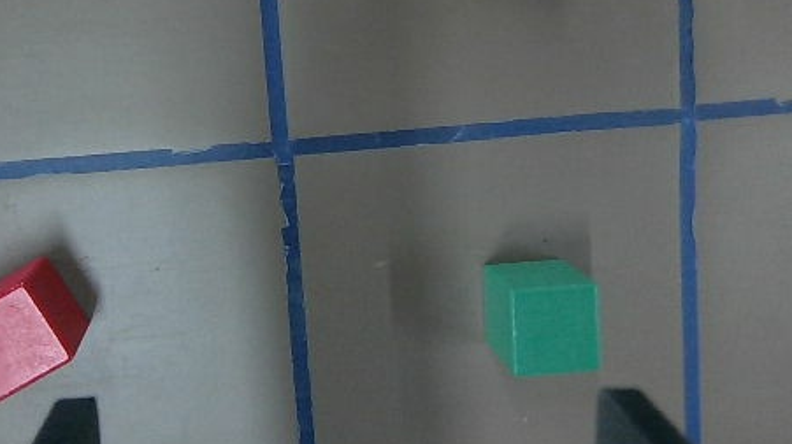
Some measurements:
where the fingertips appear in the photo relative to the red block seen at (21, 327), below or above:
Below
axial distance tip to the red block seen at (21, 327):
24.9cm
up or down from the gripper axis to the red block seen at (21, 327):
Down
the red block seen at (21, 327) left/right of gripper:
Left
